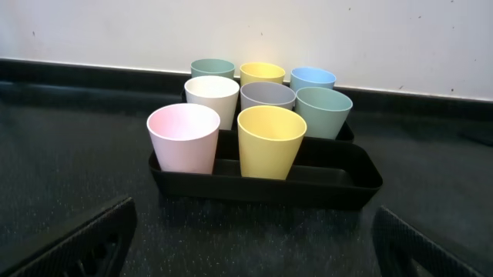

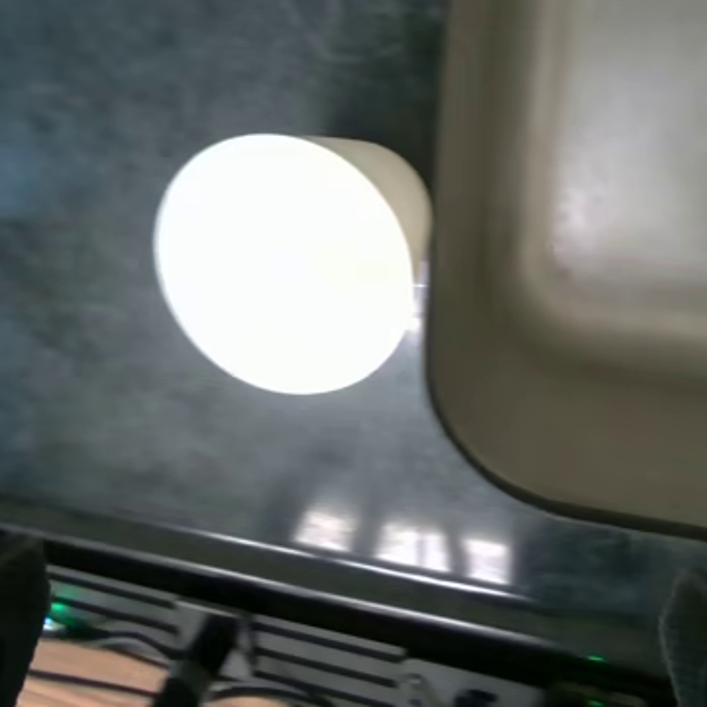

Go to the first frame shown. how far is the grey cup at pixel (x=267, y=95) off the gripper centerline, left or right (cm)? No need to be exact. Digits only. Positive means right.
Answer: 2
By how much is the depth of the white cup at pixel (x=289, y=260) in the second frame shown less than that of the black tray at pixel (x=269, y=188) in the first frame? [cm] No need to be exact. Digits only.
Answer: 10
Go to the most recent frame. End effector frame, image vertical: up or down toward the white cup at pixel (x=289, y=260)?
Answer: up
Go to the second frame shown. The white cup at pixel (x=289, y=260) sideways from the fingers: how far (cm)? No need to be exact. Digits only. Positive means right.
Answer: -2
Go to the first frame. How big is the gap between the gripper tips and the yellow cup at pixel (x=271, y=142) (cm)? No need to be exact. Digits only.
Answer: 16
